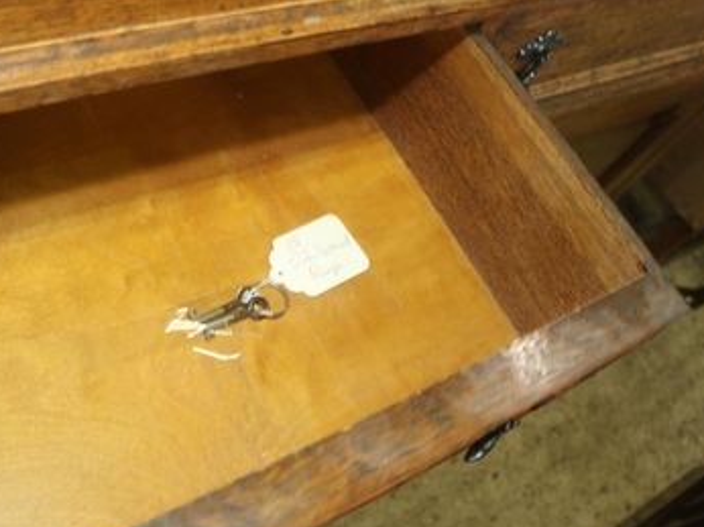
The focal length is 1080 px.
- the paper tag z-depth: 551 millimetres
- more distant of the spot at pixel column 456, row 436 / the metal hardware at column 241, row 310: The metal hardware at column 241, row 310
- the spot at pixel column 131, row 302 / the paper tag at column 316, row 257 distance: 101 millimetres
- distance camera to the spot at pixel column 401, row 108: 586 millimetres
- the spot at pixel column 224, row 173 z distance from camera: 560 millimetres
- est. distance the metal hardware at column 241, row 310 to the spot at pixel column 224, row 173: 79 millimetres
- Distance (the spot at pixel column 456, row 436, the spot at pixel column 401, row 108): 219 millimetres
